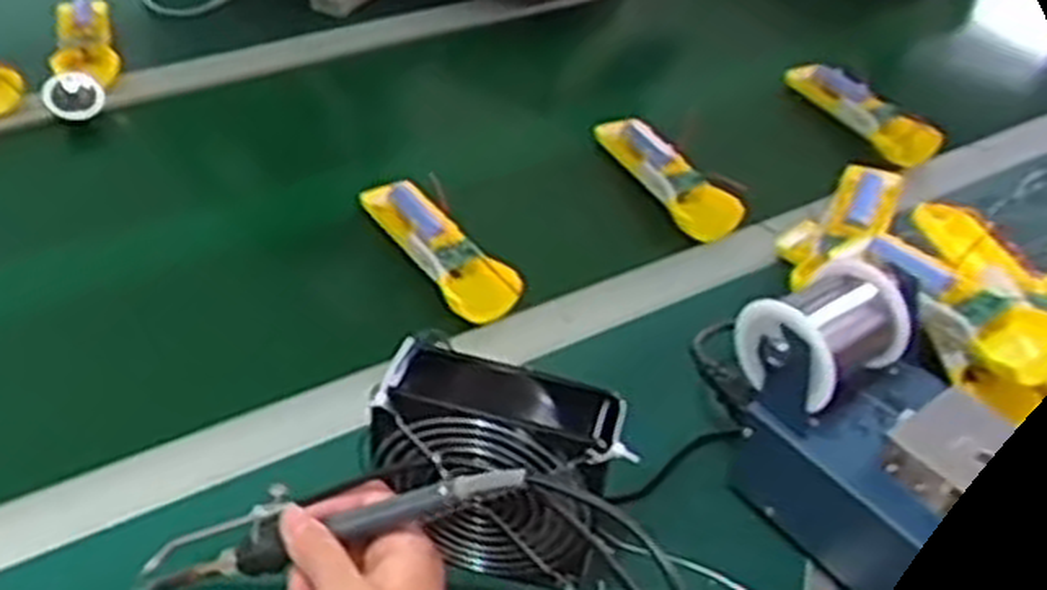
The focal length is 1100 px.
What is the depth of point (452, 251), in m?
0.791
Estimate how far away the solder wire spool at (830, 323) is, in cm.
60.8
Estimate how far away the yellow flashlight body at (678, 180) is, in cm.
89.1
